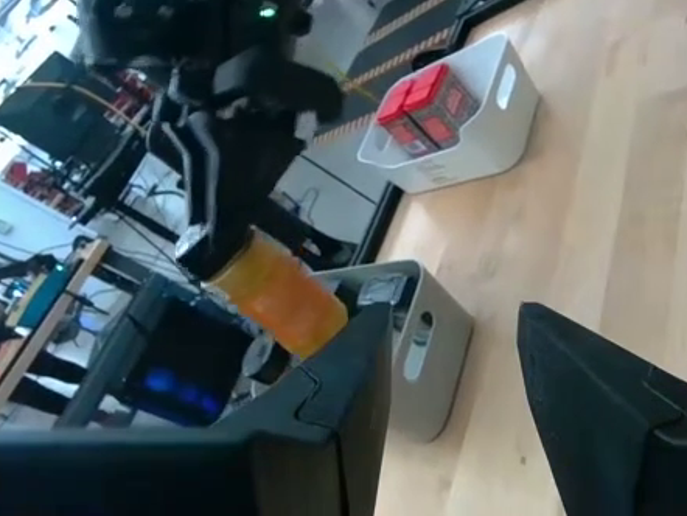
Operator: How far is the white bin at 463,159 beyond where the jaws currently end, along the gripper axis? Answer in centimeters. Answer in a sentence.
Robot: I'd say 44.0 cm.
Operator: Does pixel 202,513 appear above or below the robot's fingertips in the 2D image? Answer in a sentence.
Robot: In the 2D image, pixel 202,513 is below the robot's fingertips.
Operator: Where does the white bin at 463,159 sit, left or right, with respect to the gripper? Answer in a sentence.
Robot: I'd say right.
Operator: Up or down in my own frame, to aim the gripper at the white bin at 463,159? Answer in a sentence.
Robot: You'd move down.
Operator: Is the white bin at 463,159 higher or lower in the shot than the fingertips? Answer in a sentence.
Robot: In the shot, the white bin at 463,159 appears higher than the fingertips.
